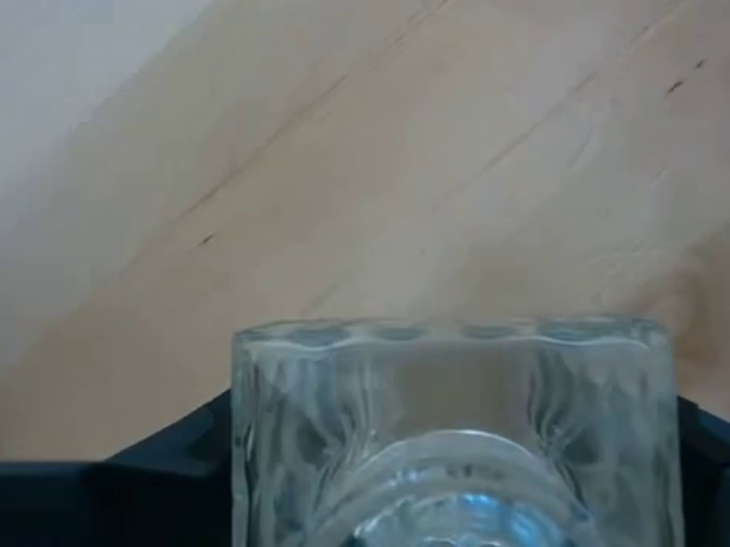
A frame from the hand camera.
<question>i need the depth for the spot at x=309, y=70</question>
<answer>14.1 cm.</answer>
<question>Measure how far the spot at x=46, y=81 and the spot at x=303, y=155 are from each other.</question>
<answer>9.0 cm.</answer>
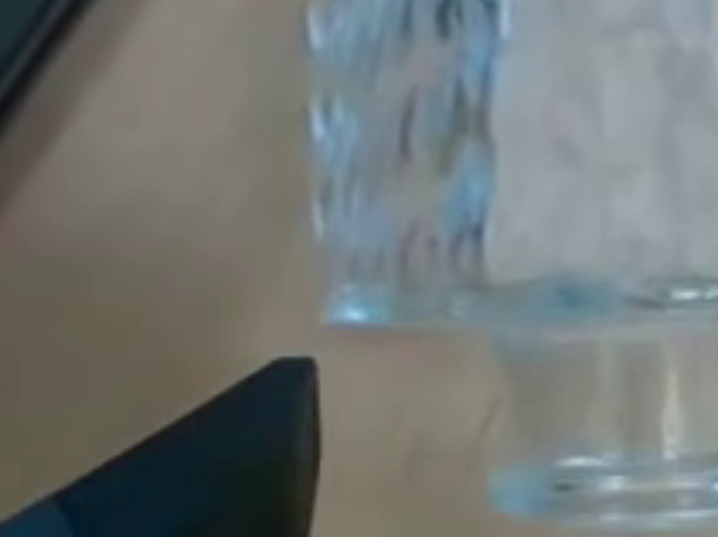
<question>i need the depth for the spot at x=18, y=406</question>
<answer>11.5 cm.</answer>
<question>Measure how far the spot at x=56, y=389 and the spot at x=450, y=511 are from each other.</question>
<answer>4.4 cm.</answer>
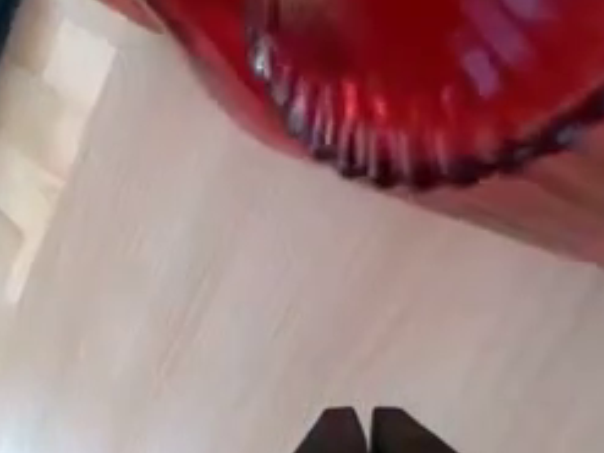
<question>i need the depth for the spot at x=69, y=348</question>
<answer>26.0 cm.</answer>
<question>Measure how far the big blurry red vase at x=502, y=40 and the spot at x=539, y=434 are from each other.</question>
<answer>11.3 cm.</answer>
